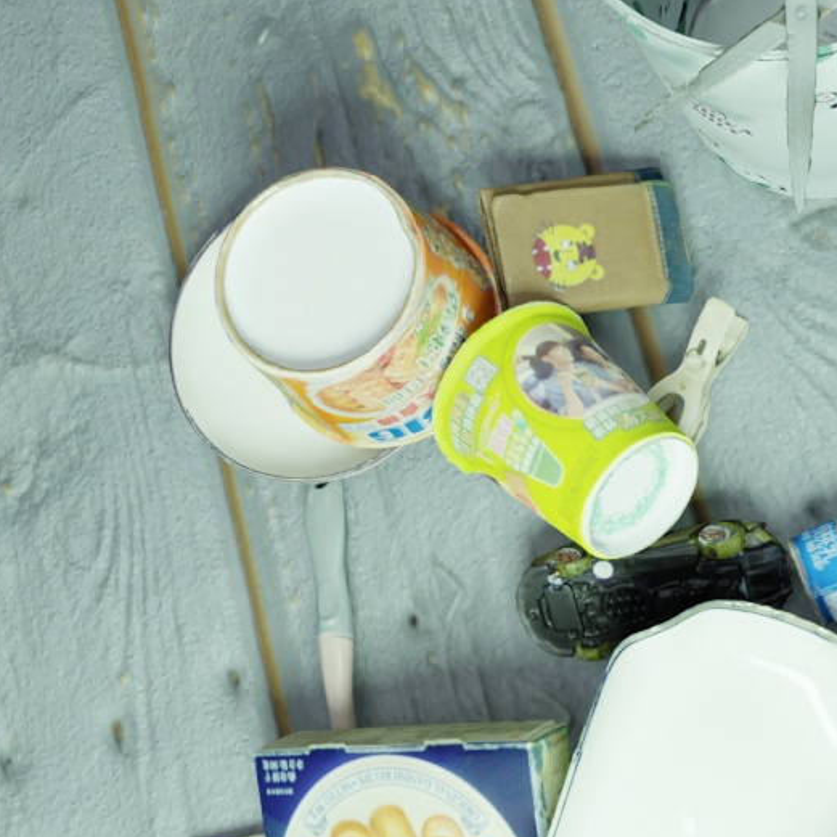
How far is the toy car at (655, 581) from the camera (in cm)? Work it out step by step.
Edges: (524, 622), (784, 547)
Physical span ≈ 15.4 cm
Span in pixels = sqrt((784 - 524)^2 + (622 - 547)^2) = 271 px
Focal length ≈ 1470 px
Distance from the camera = focal length * physical span / span in pixels = 1470 * 15.4 / 271 = 83.5 cm
